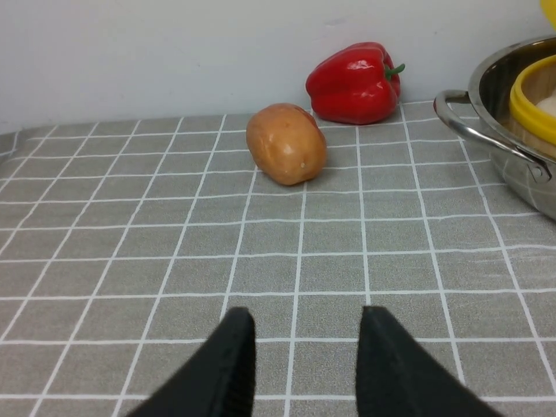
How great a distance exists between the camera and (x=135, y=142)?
0.539 m

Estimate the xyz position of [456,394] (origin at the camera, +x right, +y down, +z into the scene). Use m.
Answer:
(0.027, 0.028, 0.079)

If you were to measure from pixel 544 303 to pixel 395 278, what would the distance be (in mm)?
91

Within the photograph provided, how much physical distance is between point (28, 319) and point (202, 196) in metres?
0.163

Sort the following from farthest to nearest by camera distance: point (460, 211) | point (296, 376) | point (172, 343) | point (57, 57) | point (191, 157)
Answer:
point (57, 57), point (191, 157), point (460, 211), point (172, 343), point (296, 376)

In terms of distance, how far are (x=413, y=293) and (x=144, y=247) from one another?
202mm

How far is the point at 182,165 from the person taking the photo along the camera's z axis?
1.620 feet

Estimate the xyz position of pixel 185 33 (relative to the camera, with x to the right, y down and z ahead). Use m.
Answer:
(-0.092, -0.174, 0.529)

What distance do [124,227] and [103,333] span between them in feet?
0.362

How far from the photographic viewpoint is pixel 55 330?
339 millimetres

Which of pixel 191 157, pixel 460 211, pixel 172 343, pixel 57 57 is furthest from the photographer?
pixel 57 57

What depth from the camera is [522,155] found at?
1.063ft

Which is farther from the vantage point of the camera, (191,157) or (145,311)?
(191,157)

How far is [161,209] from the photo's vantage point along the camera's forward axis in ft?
1.441

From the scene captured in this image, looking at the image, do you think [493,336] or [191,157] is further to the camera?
[191,157]

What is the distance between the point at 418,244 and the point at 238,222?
0.139m

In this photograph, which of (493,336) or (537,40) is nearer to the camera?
(493,336)

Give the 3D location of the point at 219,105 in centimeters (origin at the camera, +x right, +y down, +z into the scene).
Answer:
(-6.4, -11.2, 57.5)

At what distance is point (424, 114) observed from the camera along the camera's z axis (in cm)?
52.5

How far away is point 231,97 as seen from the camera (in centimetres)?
56.8

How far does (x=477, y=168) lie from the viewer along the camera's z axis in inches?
17.33

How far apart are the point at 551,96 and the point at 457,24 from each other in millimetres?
175

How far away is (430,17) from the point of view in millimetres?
507
